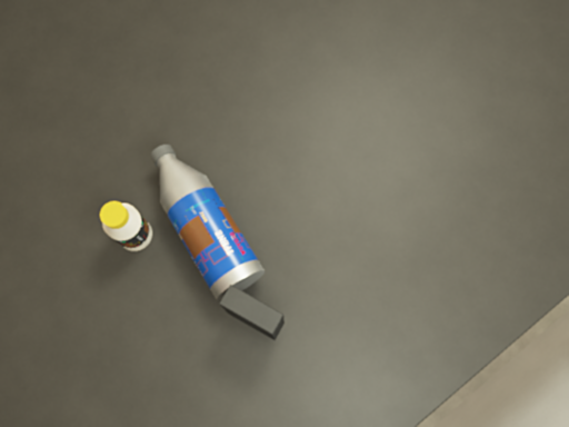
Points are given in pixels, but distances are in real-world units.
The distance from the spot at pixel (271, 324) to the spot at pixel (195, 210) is 170 millimeters.
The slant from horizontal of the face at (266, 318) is 0 degrees.
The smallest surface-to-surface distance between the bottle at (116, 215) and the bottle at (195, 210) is 28 millimeters.
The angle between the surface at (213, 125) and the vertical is 90 degrees.
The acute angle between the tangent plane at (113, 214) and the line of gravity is 90 degrees.
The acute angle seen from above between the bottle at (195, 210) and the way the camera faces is 30 degrees.
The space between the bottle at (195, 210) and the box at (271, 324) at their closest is 5 millimeters.
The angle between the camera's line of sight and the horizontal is 73 degrees.
